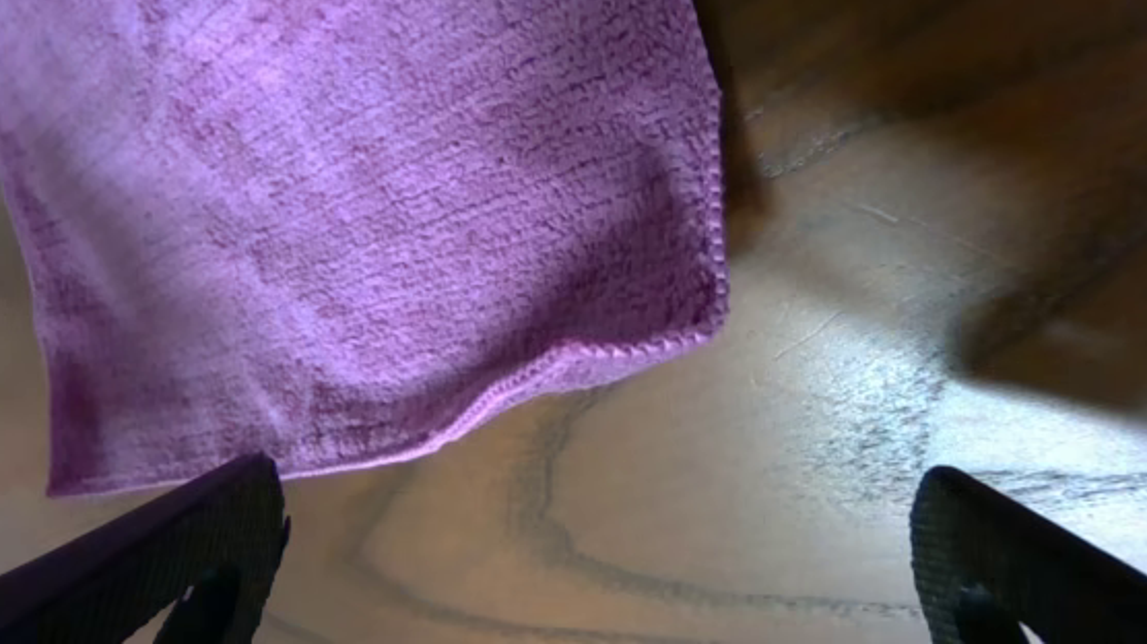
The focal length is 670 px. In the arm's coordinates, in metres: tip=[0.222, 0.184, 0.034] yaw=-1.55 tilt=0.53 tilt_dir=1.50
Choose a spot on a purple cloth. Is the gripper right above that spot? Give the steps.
Purple cloth: at (343, 114)
Where the gripper would land: (713, 368)
Offset right in the image ≈ -0.096 m
Offset up in the image ≈ 0.043 m
Image right, in the arm's axes = (cos(yaw), sin(yaw)) = (cos(-1.55), sin(-1.55)) = (0.021, -1.000)
Image up, in the arm's axes = (-sin(yaw), cos(yaw)) = (1.000, 0.021)
Move = offset right × image right + offset up × image up = -0.096 × (0.021, -1.000) + 0.043 × (1.000, 0.021) = (0.041, 0.097) m
New position = tip + move = (0.222, 0.184) + (0.041, 0.097) = (0.263, 0.281) m
Distance to move = √(0.041² + 0.097²) = 0.105 m
Lined up (within 0.02 m)? 0.105 ≥ 0.02, so no
